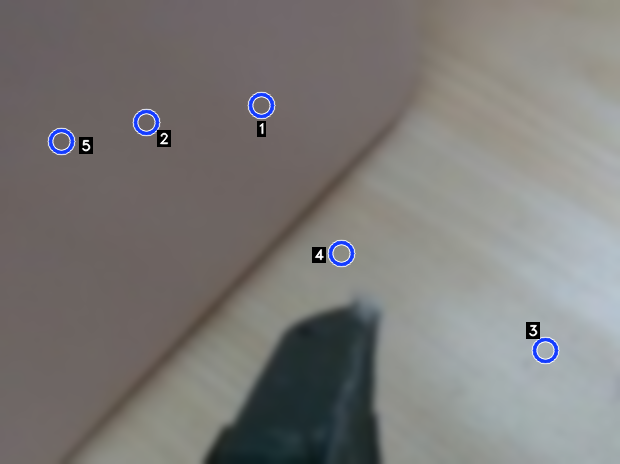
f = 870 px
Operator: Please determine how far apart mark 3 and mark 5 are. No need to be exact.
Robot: 9 centimetres
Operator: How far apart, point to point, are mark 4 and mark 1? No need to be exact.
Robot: 4 centimetres
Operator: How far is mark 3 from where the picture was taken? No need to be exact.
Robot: 16 centimetres
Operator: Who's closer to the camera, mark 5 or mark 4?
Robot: mark 5
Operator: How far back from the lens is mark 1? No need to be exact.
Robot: 16 centimetres
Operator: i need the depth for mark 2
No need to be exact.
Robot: 14 centimetres
